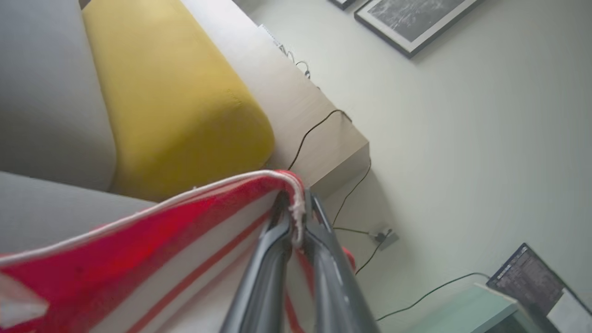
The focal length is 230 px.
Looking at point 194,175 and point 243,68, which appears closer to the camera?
point 194,175

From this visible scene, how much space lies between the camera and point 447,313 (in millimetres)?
698

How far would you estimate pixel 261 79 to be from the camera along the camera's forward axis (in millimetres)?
979

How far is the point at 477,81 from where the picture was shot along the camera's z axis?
3.017ft

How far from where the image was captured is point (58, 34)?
0.598m

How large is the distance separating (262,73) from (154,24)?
42.1 cm

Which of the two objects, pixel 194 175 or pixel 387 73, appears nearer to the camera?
pixel 194 175

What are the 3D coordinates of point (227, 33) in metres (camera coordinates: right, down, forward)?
(-0.352, -0.734, 1.141)

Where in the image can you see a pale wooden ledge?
(296,107)

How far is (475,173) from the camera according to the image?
82.5 centimetres

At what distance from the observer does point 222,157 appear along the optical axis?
65.9 cm

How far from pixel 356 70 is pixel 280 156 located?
645 millimetres

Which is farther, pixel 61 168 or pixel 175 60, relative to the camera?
pixel 175 60

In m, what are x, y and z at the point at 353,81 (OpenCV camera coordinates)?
(0.281, -0.466, 1.103)

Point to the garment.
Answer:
(138,240)

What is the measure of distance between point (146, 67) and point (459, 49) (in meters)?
1.258

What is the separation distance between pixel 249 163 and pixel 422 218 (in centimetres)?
66.1

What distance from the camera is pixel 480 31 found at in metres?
0.980

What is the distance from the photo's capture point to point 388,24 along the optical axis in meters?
1.140
